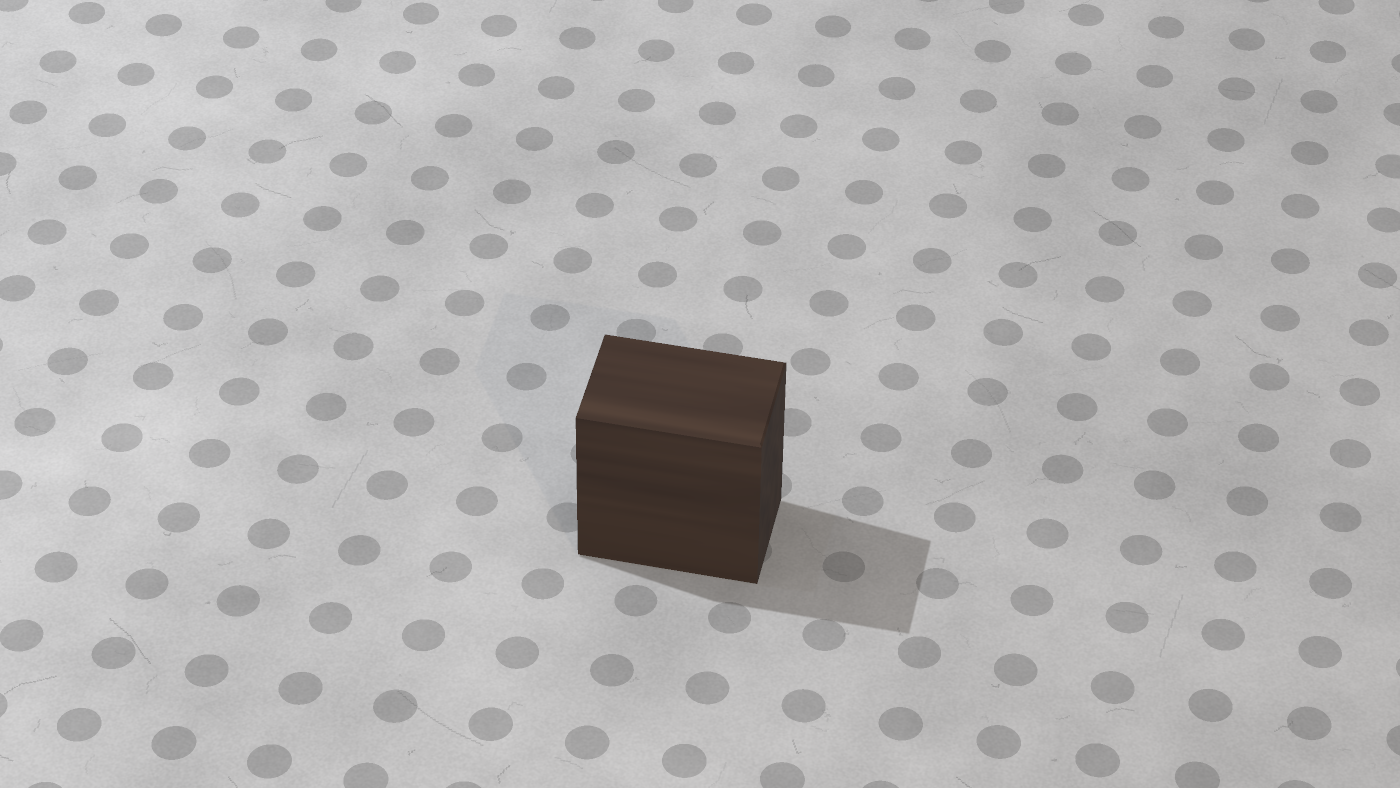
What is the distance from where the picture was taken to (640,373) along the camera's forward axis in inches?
31.75

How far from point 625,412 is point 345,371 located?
0.101 meters

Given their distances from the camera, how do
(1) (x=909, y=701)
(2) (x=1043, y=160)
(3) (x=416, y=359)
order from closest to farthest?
(1) (x=909, y=701)
(3) (x=416, y=359)
(2) (x=1043, y=160)

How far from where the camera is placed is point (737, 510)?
806 mm

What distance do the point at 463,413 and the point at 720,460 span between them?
8.9cm

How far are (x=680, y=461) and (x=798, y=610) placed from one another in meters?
0.046

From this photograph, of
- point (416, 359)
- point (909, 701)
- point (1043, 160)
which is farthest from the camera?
point (1043, 160)

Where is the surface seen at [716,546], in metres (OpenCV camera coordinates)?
(0.004, 0.034, 0.815)

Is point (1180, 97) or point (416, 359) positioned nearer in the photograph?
point (416, 359)

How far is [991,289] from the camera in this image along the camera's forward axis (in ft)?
2.936

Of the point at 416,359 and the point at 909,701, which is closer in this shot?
the point at 909,701

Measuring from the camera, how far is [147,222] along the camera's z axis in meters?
0.909

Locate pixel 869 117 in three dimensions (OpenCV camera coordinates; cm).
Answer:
(4.4, -7.2, 94.3)

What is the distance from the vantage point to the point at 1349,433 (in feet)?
2.819

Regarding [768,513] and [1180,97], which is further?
[1180,97]

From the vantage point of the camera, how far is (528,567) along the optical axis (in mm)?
824

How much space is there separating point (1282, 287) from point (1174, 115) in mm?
70

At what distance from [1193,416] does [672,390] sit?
13.8 cm

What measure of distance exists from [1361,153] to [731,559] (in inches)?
8.87

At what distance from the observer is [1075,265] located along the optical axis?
0.902 m

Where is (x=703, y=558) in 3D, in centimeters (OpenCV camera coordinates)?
(0.1, 3.7, 81.9)

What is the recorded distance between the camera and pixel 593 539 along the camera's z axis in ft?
2.697

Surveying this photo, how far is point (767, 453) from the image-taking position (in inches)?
31.58
